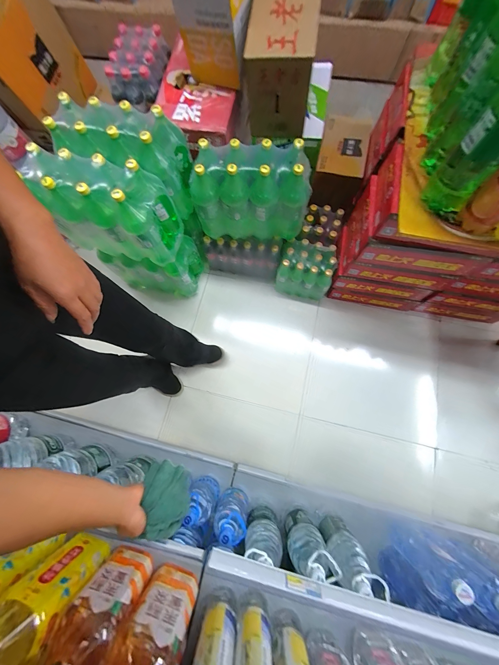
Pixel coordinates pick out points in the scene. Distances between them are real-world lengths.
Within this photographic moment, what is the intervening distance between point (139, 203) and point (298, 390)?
0.951 meters

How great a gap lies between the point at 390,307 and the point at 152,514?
1.206 m

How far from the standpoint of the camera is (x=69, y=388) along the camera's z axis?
1.848 ft

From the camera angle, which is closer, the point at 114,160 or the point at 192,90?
the point at 114,160

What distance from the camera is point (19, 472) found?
1.068 ft

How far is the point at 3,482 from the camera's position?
300 mm

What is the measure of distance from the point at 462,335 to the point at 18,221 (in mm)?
1506

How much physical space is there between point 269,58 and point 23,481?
1093 mm

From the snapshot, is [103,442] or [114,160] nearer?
[114,160]

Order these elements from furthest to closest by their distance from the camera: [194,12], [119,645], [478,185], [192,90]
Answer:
1. [192,90]
2. [194,12]
3. [478,185]
4. [119,645]

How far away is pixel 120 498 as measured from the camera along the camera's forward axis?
425 millimetres

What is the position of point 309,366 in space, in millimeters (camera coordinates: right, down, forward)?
(299, 168, 1205)

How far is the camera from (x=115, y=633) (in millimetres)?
345

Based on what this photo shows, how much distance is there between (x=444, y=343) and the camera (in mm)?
1101

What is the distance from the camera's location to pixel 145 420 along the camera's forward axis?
3.566ft

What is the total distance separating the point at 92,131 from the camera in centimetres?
72.6

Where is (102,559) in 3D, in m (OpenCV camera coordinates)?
(-0.278, 0.431, 0.457)

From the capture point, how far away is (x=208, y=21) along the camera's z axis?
0.720m

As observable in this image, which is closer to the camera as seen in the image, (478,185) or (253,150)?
(478,185)

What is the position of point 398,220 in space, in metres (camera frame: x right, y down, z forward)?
(0.402, -0.302, 0.651)

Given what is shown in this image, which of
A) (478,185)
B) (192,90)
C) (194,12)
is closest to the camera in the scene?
(478,185)

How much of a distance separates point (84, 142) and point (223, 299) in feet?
2.728

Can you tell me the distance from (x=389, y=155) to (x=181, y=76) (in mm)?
800
